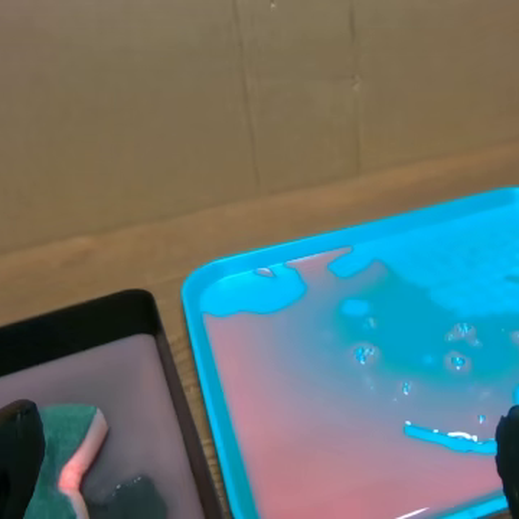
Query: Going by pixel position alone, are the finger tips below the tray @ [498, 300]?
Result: yes
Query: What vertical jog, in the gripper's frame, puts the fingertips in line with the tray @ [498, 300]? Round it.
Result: 12 centimetres down
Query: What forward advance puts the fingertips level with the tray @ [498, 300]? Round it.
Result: 25 centimetres
